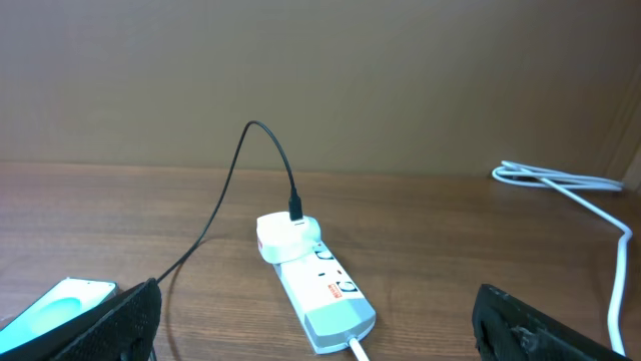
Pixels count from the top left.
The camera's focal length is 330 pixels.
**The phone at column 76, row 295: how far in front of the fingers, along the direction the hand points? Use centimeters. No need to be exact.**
18 cm

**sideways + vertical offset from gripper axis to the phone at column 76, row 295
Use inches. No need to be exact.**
left: 10 in, down: 7 in

